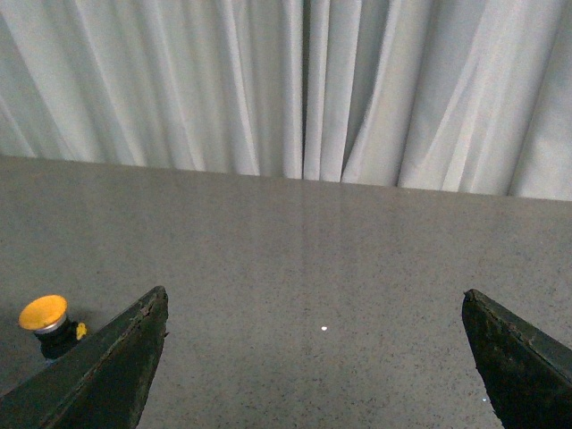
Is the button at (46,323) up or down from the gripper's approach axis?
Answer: Down
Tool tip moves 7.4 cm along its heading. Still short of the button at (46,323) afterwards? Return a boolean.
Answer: True
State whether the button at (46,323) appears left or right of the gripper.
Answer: Left
